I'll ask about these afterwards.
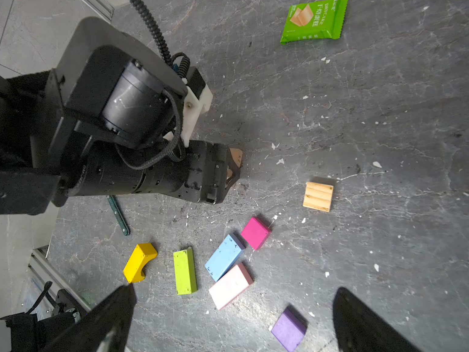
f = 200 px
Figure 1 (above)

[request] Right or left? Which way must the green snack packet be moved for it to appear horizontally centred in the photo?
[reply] Left.
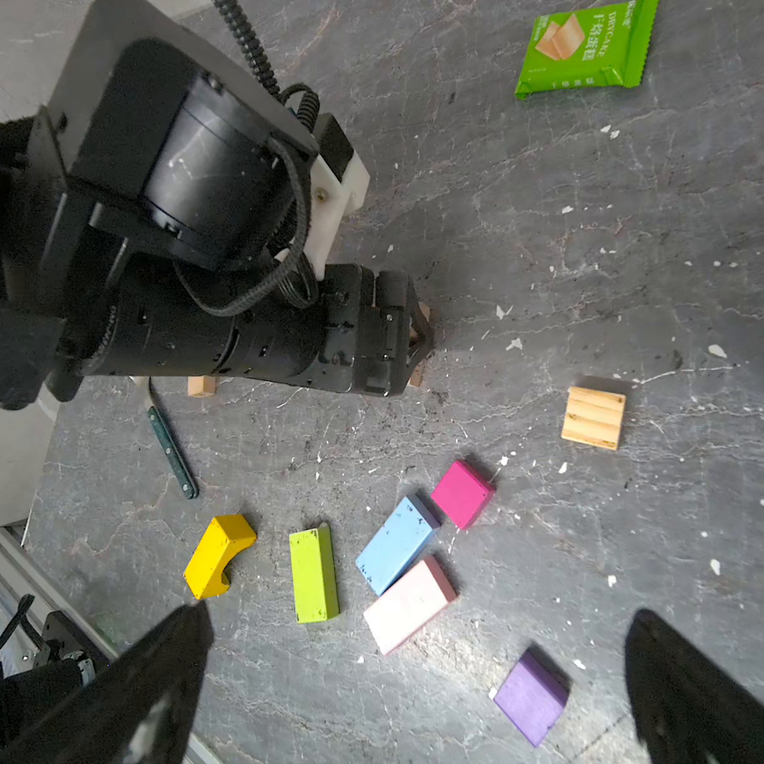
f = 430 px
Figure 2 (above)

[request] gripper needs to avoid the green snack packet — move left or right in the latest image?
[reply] Left.
